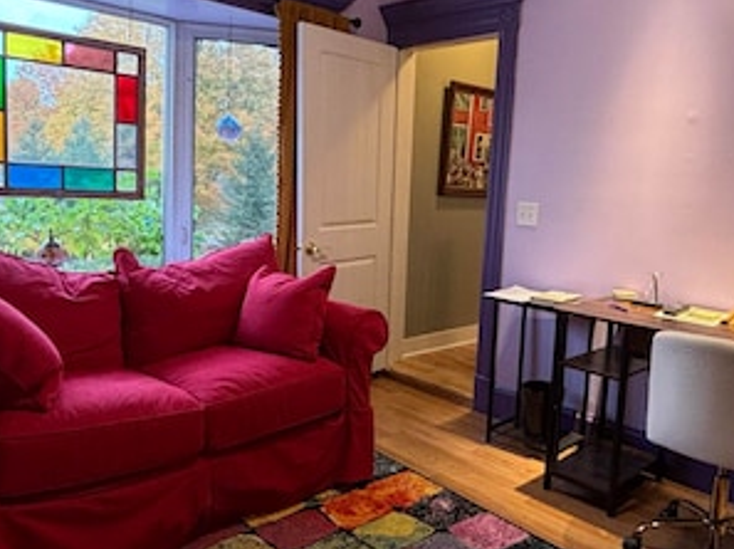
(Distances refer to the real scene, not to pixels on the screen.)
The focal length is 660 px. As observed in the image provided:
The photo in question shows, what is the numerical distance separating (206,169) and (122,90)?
63 cm

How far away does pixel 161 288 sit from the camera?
2.81m

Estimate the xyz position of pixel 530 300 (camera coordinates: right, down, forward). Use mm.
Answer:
(775, 120, 3078)

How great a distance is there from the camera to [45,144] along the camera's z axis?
3.43 meters

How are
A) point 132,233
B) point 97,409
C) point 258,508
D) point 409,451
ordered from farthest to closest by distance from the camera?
point 132,233 > point 409,451 > point 258,508 > point 97,409

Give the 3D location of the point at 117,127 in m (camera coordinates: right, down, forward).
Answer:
(-1.36, -0.81, 3.68)

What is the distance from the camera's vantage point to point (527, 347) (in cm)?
360

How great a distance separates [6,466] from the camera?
191cm

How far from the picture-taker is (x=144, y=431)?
2.15 meters

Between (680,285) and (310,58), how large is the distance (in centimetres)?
223

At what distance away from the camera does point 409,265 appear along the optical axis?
188 inches

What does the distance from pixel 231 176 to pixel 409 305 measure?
5.20ft

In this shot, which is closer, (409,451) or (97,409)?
(97,409)

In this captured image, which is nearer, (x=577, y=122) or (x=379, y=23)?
(x=577, y=122)

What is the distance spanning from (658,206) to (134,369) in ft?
7.88

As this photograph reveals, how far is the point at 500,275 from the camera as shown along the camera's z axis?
3.71 meters

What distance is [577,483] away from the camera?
277 centimetres

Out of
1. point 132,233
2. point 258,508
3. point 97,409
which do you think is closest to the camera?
point 97,409

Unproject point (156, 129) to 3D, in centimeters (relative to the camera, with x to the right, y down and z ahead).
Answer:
(-121, -84, 386)

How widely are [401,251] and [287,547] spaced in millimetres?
2390

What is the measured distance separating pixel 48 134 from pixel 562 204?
266 centimetres

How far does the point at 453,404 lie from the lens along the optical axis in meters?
3.93

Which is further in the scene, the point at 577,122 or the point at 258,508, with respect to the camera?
the point at 577,122
